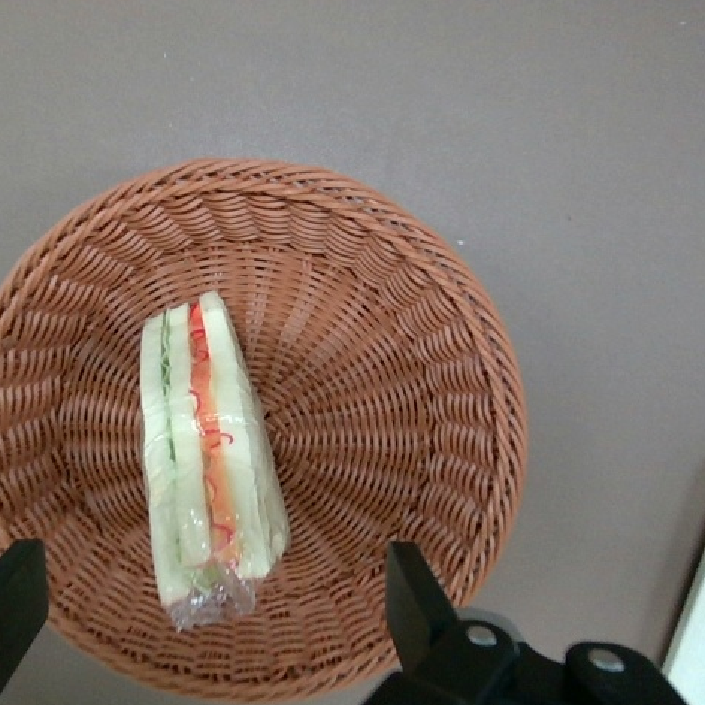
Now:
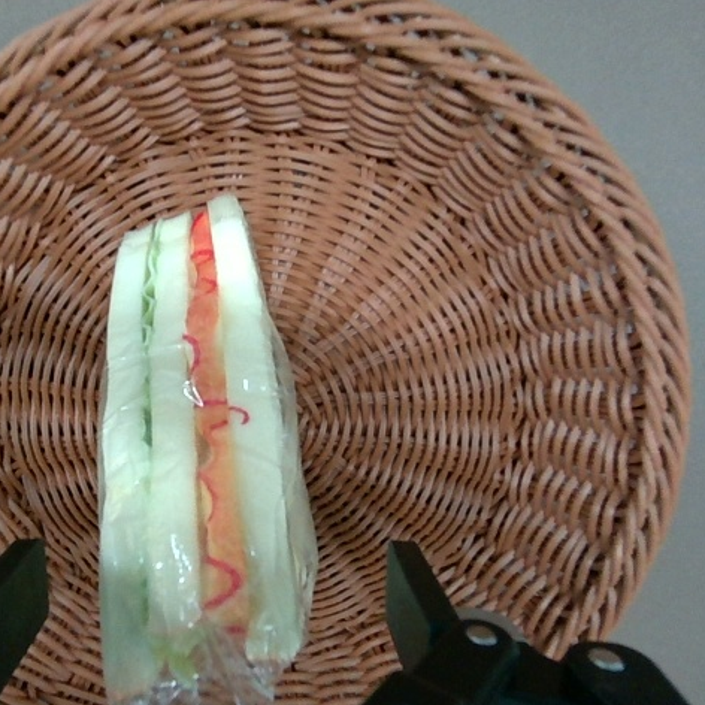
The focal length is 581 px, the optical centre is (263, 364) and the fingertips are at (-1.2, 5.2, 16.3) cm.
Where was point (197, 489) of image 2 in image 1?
[204, 484]
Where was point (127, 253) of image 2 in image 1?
[148, 334]
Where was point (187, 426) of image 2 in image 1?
[196, 447]
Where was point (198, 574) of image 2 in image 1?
[208, 533]
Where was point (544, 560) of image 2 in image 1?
[451, 521]
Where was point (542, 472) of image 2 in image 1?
[448, 459]
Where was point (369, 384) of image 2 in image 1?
[320, 408]
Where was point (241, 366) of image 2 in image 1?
[226, 407]
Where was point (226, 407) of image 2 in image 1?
[218, 433]
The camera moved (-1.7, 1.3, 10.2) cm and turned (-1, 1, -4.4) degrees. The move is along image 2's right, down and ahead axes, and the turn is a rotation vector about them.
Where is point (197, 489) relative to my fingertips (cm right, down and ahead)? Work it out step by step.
Match in image 1: (204, 484)
Lens distortion: small
With the camera's turn undone = (204, 484) rotated by (1, -1, 4.4) degrees = (185, 468)
Parallax in y = 468 − 489 = -21 px
Pixels from centre = 468 − 364 = 104 px
Depth = (focal length × move down − pixels from centre × move ahead) / parallax = (581 × 1.3 − 104 × 10.2) / (-21) = (755.3 − 1060.8) / (-21) = -305.5 / (-21) = 14.5 cm
Right of the camera = (x − centre x) × depth / focal length = (197 − 263) × 14.5 / 581 = -1.6 cm
Down from the camera = (y − centre y) × depth / focal length = (489 − 364) × 14.5 / 581 = 3.1 cm
Offset = (right, down, depth) − fingertips = (-1.6, 3.1, 14.5) − (-1.2, 5.2, 16.3) = (-0.4, -2.1, -1.8) cm
Between the fingers? no
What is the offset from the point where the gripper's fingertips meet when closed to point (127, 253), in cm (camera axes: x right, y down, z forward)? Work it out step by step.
Match in image 1: (148, 334)
Lens distortion: small
With the camera's turn undone = (148, 334) rotated by (1, -1, 4.4) degrees = (140, 315)
Parallax in y = 315 − 253 = 62 px
Pixels from centre = 315 − 364 = -49 px
Depth = (focal length × move down − pixels from centre × move ahead) / parallax = (581 × 1.3 − (-49) × 10.2) / 62 = (755.3 − (-499.8)) / 62 = 1255.1 / 62 = 20.2 cm
Right of the camera = (x − centre x) × depth / focal length = (127 − 263) × 20.2 / 581 = -4.7 cm
Down from the camera = (y − centre y) × depth / focal length = (253 − 364) × 20.2 / 581 = -3.9 cm
Offset = (right, down, depth) − fingertips = (-4.7, -3.9, 20.2) − (-1.2, 5.2, 16.3) = (-3.5, -9.1, 3.9) cm
Between the fingers? no
